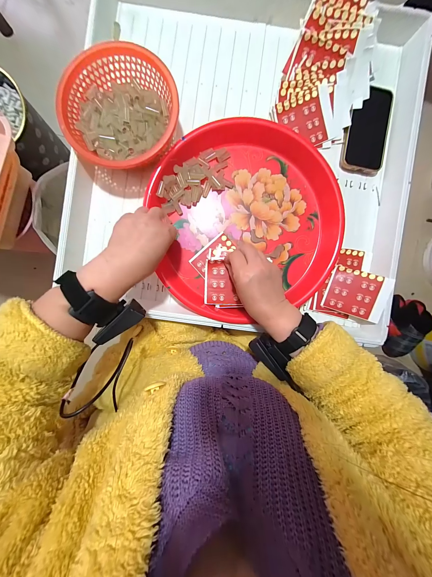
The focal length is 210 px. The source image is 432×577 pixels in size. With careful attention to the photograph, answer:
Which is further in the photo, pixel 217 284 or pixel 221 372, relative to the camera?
pixel 217 284

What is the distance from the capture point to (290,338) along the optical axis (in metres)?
0.300

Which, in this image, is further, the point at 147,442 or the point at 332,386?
the point at 332,386

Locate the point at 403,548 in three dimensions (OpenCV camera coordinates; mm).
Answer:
(128, 177, 146)

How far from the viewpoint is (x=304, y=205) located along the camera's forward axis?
390 mm

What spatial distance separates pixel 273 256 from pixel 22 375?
376 mm

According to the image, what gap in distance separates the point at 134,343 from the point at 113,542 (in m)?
0.273

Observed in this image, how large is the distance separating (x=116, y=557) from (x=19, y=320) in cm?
20.5

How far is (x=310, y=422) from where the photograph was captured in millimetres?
202

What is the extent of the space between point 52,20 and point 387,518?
160.4cm

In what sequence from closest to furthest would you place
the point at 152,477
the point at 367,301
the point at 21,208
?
the point at 152,477, the point at 367,301, the point at 21,208

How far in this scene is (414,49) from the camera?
1.278 feet

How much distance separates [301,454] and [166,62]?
609mm

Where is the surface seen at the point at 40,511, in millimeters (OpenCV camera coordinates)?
(-120, 151, 145)

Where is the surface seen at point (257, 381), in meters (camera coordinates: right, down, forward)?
(0.050, 0.114, 0.260)

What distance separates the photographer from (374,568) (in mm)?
122

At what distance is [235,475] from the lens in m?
0.174

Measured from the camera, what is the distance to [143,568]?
0.116 m

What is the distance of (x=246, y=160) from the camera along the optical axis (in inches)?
15.17

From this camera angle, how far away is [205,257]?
0.389 metres

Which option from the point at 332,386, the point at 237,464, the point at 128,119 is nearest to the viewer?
the point at 237,464

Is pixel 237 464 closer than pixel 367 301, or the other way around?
pixel 237 464

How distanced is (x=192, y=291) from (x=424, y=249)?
1090 mm
